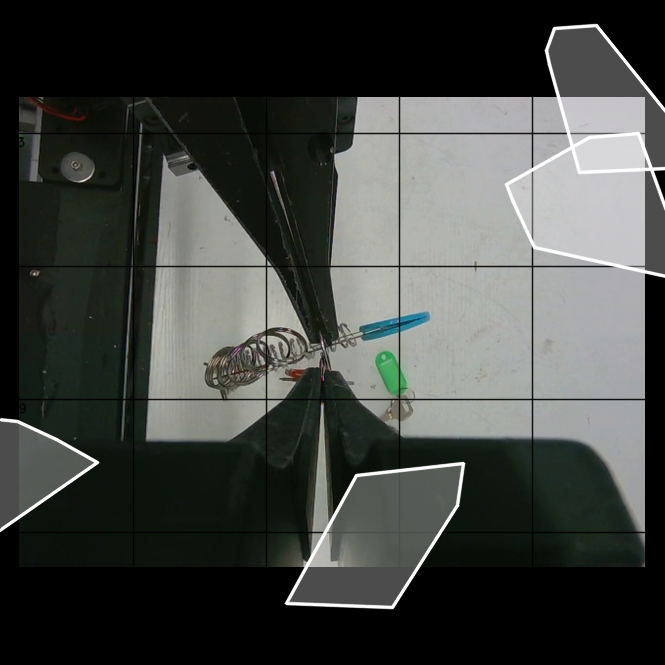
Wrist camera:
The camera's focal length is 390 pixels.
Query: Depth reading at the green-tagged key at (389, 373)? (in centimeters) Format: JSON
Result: {"value_cm": 40.7}
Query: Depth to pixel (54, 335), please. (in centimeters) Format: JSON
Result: {"value_cm": 34.8}
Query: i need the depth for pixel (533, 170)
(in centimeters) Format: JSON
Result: {"value_cm": 47.5}
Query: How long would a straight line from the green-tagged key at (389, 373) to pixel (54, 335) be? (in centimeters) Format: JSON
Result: {"value_cm": 32.2}
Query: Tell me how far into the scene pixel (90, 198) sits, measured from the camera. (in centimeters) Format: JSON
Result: {"value_cm": 36.4}
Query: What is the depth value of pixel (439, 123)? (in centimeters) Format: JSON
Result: {"value_cm": 45.2}
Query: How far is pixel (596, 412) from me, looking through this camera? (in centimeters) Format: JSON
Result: {"value_cm": 46.2}
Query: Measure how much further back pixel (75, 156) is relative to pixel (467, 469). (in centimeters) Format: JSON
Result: {"value_cm": 32.7}
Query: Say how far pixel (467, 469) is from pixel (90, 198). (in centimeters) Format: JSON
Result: {"value_cm": 43.3}
